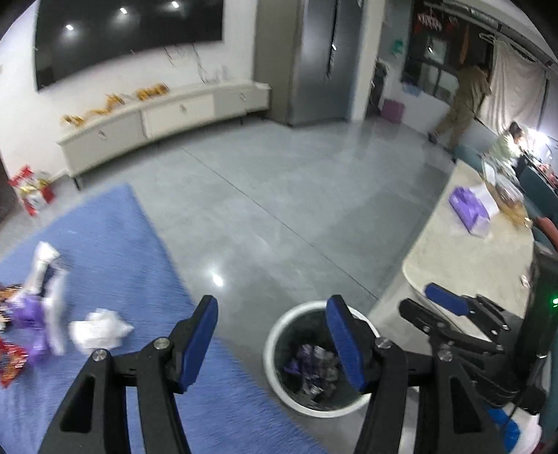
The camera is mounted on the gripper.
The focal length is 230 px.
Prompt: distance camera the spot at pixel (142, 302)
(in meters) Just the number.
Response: 0.21

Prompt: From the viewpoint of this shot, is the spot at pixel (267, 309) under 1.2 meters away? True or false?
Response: true

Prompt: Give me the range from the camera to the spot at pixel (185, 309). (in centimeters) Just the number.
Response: 22

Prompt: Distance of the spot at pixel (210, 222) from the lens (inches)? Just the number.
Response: 38

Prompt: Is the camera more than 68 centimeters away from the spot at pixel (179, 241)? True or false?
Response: true

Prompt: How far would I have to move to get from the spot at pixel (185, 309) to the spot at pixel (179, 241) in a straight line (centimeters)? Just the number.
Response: 73

